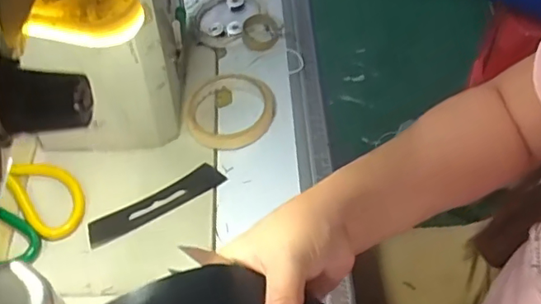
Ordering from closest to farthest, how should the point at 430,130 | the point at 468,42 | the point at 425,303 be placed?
the point at 430,130
the point at 425,303
the point at 468,42

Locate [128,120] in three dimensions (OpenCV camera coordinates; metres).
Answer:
(-0.131, -0.029, 0.500)

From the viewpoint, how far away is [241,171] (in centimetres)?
52.0

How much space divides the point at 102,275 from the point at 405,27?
4.193ft

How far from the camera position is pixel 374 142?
1.409 m

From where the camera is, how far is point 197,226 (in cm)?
48.5

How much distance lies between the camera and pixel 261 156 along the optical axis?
1.740 feet

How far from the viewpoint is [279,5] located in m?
0.643

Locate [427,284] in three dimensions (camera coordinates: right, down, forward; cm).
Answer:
(16.1, 13.6, 55.2)

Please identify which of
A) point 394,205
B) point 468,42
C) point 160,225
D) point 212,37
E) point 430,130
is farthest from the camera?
point 468,42

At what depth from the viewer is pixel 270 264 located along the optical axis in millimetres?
296

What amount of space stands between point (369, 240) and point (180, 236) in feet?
0.632

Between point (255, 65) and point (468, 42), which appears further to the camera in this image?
point (468, 42)

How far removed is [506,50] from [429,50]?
0.575 m

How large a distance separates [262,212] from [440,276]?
0.203 meters

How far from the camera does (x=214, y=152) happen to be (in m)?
0.526

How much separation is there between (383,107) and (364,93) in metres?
0.072

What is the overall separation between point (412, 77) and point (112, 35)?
1421 mm

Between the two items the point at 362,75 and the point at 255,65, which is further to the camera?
the point at 362,75

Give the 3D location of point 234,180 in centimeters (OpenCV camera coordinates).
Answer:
(-3.4, 2.7, 51.4)

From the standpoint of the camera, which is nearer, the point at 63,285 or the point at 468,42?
the point at 63,285

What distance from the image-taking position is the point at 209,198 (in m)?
0.500

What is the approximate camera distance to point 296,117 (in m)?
0.554
